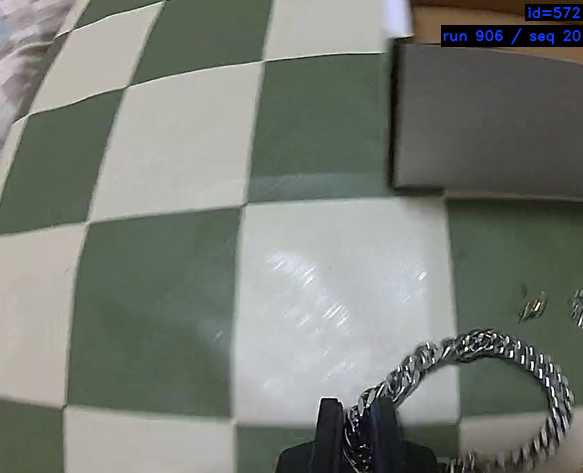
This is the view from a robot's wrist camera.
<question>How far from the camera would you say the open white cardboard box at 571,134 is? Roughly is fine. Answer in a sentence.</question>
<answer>The open white cardboard box at 571,134 lies at roughly 12 centimeters from the camera.</answer>
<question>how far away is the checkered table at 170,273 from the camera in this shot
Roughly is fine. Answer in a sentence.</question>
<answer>The range from the camera to the checkered table at 170,273 is 16 centimeters.</answer>
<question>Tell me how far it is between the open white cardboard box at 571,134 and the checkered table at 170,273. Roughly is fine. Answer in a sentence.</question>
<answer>Measured in 3D, the distance from the open white cardboard box at 571,134 to the checkered table at 170,273 is 16 centimeters.</answer>
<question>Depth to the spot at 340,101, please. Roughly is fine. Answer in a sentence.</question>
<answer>From the look of it, the spot at 340,101 is 18 centimeters from the camera.</answer>
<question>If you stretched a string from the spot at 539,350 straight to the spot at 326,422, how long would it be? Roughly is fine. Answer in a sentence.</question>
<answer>The Euclidean distance from the spot at 539,350 to the spot at 326,422 measures 8 centimeters.</answer>
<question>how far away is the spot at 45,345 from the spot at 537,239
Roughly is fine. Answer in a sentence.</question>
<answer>In the real scene, the spot at 537,239 and the spot at 45,345 are separated by 20 centimeters, point to point.</answer>
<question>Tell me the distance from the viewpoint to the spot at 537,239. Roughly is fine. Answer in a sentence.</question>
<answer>The spot at 537,239 appears at a camera distance of 14 centimeters.</answer>
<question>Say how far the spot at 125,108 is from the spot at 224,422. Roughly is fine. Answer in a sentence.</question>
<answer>The spot at 125,108 and the spot at 224,422 sit about 16 centimeters from each other.</answer>
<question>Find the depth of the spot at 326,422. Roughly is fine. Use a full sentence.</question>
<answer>The distance from the camera to the spot at 326,422 comes out to 10 centimeters.</answer>
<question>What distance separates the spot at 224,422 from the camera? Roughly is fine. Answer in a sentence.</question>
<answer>The distance between the lens and the spot at 224,422 is 13 centimeters.</answer>
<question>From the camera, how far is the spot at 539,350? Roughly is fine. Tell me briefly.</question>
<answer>The camera depth at the spot at 539,350 is 12 centimeters.</answer>
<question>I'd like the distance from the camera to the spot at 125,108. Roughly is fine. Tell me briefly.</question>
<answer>The spot at 125,108 is at a depth of 20 centimeters.</answer>
